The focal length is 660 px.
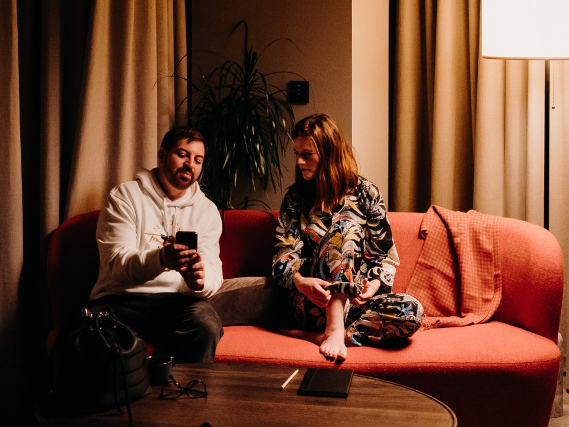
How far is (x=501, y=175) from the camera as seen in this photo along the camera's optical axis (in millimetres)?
2962

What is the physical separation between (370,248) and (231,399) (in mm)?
1073

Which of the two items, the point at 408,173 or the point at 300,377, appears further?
the point at 408,173

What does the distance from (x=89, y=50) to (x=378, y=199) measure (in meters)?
1.26

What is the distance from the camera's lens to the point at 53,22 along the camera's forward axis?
255 cm

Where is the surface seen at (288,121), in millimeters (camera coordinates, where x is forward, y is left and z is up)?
(3122, -21, 435)

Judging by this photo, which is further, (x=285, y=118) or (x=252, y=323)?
(x=285, y=118)

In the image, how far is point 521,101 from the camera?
2.92 metres

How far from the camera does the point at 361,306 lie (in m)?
2.16

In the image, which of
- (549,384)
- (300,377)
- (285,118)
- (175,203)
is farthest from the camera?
(285,118)

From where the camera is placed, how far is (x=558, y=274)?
7.10 feet

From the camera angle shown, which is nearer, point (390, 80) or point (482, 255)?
point (482, 255)

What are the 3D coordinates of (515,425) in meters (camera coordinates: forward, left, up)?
(1.93, -0.67, -0.62)

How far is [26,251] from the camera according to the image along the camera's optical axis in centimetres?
255

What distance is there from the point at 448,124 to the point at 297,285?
51.1 inches

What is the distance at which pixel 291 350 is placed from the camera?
200 centimetres

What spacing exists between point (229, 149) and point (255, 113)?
0.26 m

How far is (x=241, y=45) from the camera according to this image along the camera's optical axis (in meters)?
3.15

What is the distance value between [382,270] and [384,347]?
316 mm

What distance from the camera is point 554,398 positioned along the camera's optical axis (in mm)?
2232

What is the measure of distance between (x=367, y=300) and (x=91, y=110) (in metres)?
1.31

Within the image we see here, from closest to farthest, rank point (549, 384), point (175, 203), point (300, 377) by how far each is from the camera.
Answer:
point (300, 377) → point (549, 384) → point (175, 203)

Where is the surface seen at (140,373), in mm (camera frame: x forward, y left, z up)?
(1368, 302, -336)
